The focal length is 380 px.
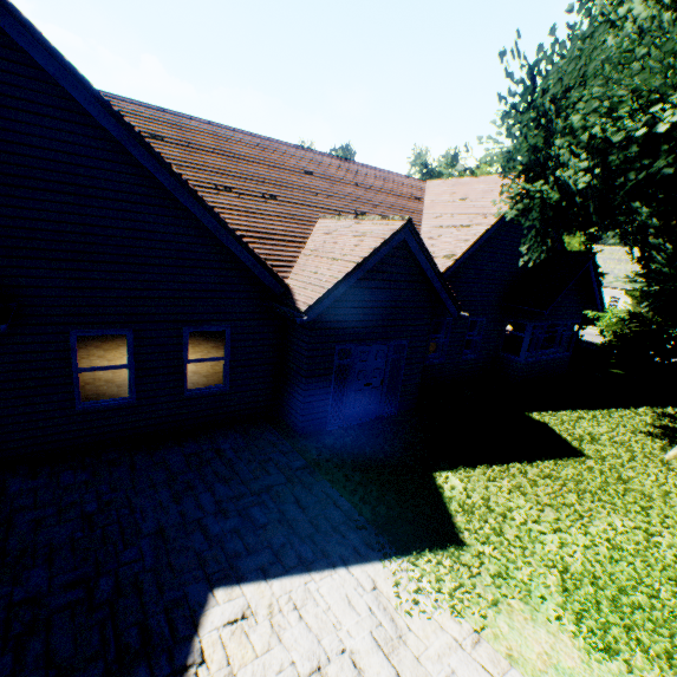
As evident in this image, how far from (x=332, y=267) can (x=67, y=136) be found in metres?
5.18

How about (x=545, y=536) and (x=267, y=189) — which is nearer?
(x=545, y=536)

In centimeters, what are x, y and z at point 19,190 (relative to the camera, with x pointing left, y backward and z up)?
(513, -620, 237)

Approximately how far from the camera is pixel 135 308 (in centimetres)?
757

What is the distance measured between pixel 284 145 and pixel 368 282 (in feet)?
23.7

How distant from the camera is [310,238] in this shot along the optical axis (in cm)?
1077

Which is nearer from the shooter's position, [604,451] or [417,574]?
[417,574]

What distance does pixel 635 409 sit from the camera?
13666 mm

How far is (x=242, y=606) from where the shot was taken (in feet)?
15.7

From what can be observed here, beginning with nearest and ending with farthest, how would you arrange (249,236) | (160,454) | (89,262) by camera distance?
(89,262) → (160,454) → (249,236)

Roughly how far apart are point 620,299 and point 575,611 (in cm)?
4485

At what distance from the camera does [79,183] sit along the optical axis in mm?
6617

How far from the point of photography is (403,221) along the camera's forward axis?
346 inches

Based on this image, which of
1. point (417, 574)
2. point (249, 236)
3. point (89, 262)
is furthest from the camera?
point (249, 236)

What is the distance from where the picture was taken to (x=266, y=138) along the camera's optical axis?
13136 millimetres

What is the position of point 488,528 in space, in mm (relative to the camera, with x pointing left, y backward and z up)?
(-2707, -6672, -3432)

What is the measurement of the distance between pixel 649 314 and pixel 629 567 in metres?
14.2

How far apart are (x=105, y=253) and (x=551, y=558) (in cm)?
949

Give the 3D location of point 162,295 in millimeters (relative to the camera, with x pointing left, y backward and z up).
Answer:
(3603, -7801, 864)

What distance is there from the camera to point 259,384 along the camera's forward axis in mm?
9619

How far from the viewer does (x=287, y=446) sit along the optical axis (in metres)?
8.75

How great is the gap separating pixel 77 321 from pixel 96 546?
12.9ft

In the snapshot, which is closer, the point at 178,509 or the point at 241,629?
the point at 241,629
